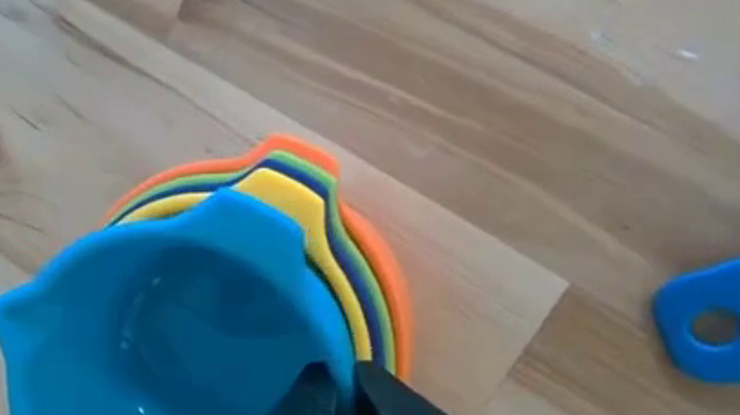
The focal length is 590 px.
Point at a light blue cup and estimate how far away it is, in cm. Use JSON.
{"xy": [163, 329], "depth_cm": 13.0}
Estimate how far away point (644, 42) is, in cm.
15.3
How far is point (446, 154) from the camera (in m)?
0.17
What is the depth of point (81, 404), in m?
0.12
